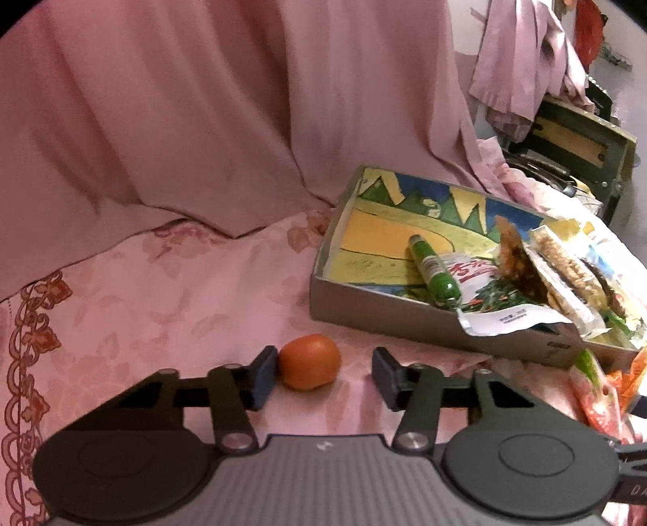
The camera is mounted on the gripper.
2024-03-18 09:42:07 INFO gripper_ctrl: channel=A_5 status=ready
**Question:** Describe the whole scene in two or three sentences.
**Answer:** A dark gripper reaches in from the bottom of the view, with a small round orange item between its two fingers on a pink patterned cloth. Behind it sits a tray with a painted landscape, holding a green tube and several packaged items. Pink fabric hangs across the back, and more cloth and a dark box-like object are at the upper right.

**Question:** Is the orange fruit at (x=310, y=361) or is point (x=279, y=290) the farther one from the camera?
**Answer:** I'd go with point (x=279, y=290).

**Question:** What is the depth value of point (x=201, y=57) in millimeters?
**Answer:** Maybe 239 mm.

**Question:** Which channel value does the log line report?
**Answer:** A_5

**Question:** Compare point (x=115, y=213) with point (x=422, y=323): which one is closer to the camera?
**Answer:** Point (x=422, y=323) sits closer.

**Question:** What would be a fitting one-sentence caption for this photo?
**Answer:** A gripper's fingers are positioned on either side of a small orange fruit on a pink cloth, near a painted tray of packets.

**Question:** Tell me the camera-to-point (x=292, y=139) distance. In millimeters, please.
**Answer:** Its depth is about 373 mm.

